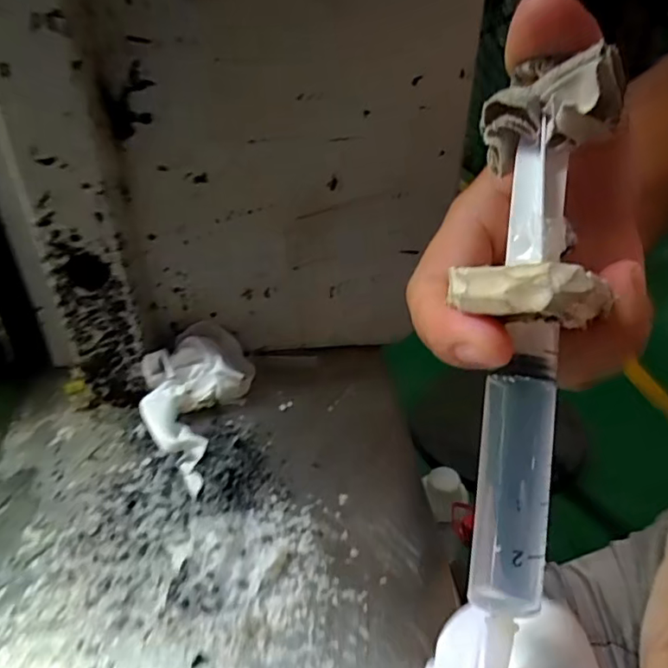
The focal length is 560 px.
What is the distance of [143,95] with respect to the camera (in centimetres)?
28.9

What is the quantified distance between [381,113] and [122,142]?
141 mm

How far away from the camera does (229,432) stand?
1.108 feet

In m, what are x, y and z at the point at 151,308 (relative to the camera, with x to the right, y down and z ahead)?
(-0.118, -0.017, 0.365)

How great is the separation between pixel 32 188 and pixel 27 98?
0.141 feet

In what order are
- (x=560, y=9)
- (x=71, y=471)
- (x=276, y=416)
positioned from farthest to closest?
(x=276, y=416), (x=71, y=471), (x=560, y=9)

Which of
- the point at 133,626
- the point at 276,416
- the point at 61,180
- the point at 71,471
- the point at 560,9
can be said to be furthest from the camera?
the point at 276,416

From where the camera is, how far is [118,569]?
26.5 cm

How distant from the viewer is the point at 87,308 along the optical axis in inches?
12.40

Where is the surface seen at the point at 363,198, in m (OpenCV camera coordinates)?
(0.018, -0.083, 0.338)

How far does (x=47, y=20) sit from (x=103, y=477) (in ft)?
0.729

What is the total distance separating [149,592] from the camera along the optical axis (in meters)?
0.257

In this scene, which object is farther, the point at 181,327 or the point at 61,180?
the point at 181,327

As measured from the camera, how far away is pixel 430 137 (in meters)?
0.318

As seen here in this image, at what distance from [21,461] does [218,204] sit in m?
0.181

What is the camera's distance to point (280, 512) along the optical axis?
0.292 meters

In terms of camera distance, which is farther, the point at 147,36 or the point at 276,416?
the point at 276,416

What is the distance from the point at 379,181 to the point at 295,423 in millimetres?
156

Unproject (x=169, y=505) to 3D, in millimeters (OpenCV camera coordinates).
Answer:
(-85, 88, 293)

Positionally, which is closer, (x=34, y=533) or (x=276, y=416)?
(x=34, y=533)

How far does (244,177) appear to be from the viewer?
32.1 cm

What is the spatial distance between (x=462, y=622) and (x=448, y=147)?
0.840 ft

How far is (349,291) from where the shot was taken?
0.376 meters
